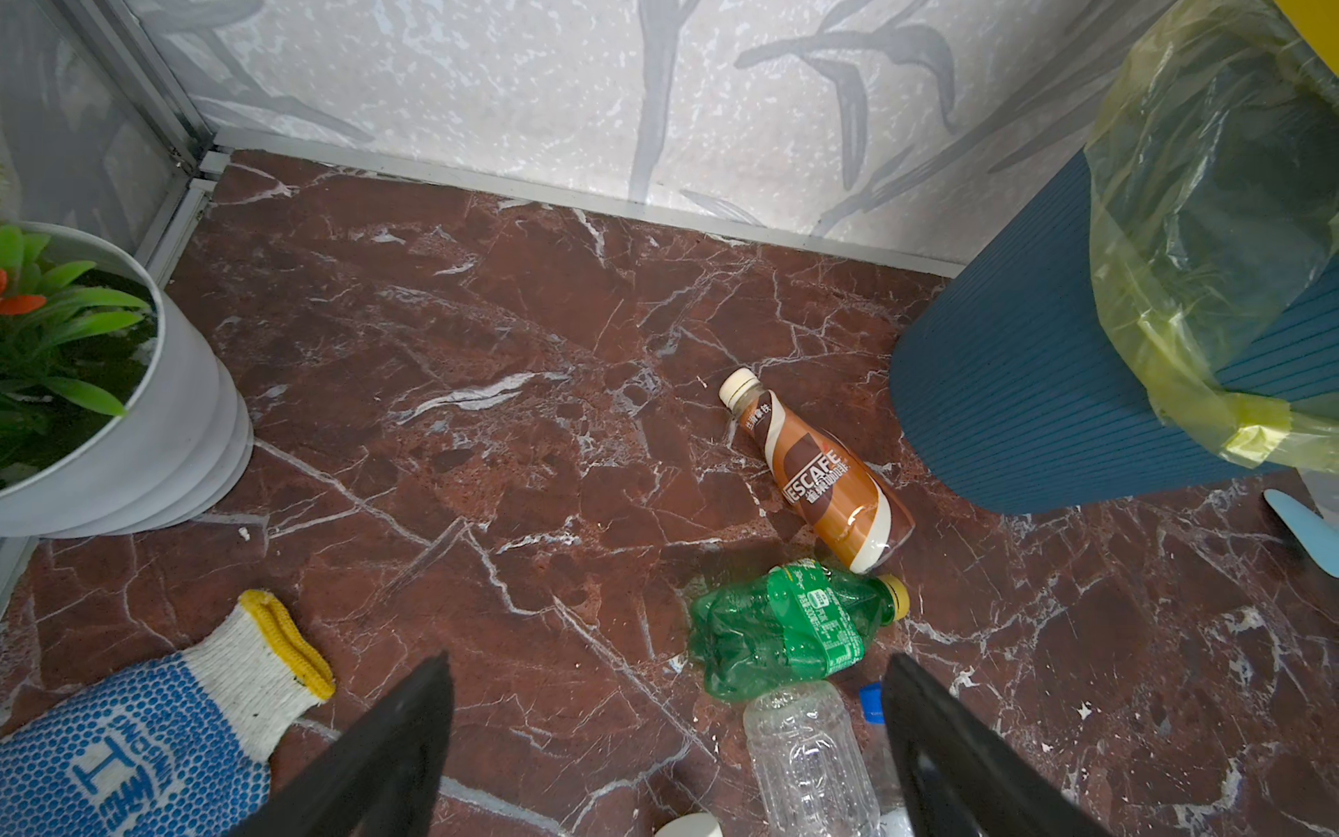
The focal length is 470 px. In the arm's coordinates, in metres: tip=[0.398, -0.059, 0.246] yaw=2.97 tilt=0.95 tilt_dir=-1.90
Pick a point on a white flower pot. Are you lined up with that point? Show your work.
White flower pot: at (164, 460)
Where the gripper would land if it went straight down: (582, 674)
Offset right in the image ~ -0.209 m
Offset up in the image ~ 0.088 m
Image right, in the arm's axes = (cos(yaw), sin(yaw)) = (cos(2.97), sin(2.97)) = (-0.985, 0.171)
Image up, in the arm's axes = (-sin(yaw), cos(yaw)) = (-0.171, -0.985)
Move = offset right * image right + offset up * image up = -0.209 * (-0.985, 0.171) + 0.088 * (-0.171, -0.985) = (0.191, -0.122) m
Target = tip + move = (0.398, -0.059) + (0.191, -0.122) = (0.589, -0.181) m
Length of the move = sqrt(0.191**2 + (-0.122)**2) = 0.227 m
Lined up (within 0.02 m)? 0.227 >= 0.02, so no
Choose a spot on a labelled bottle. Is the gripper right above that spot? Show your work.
Labelled bottle: at (858, 515)
Where the gripper would land if it went straight down: (582, 674)
Offset right in the image ~ 0.176 m
Offset up in the image ~ 0.089 m
Image right, in the arm's axes = (cos(yaw), sin(yaw)) = (cos(2.97), sin(2.97)) = (-0.985, 0.171)
Image up, in the arm's axes = (-sin(yaw), cos(yaw)) = (-0.171, -0.985)
Move = offset right * image right + offset up * image up = 0.176 * (-0.985, 0.171) + 0.089 * (-0.171, -0.985) = (-0.189, -0.058) m
Target = tip + move = (0.398, -0.059) + (-0.189, -0.058) = (0.209, -0.117) m
Length of the move = sqrt((-0.189)**2 + (-0.058)**2) = 0.198 m
Lined up (within 0.02 m)? 0.198 >= 0.02, so no
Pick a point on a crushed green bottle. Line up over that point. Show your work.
Crushed green bottle: at (783, 629)
Where the gripper would land if it went straight down: (582, 674)
Offset right in the image ~ 0.125 m
Offset up in the image ~ 0.024 m
Image right, in the arm's axes = (cos(yaw), sin(yaw)) = (cos(2.97), sin(2.97)) = (-0.985, 0.171)
Image up, in the arm's axes = (-sin(yaw), cos(yaw)) = (-0.171, -0.985)
Move = offset right * image right + offset up * image up = 0.125 * (-0.985, 0.171) + 0.024 * (-0.171, -0.985) = (-0.127, -0.002) m
Target = tip + move = (0.398, -0.059) + (-0.127, -0.002) = (0.271, -0.061) m
Length of the move = sqrt((-0.127)**2 + (-0.002)**2) = 0.127 m
Lined up before the move (within 0.02 m)? 0.127 >= 0.02, so no
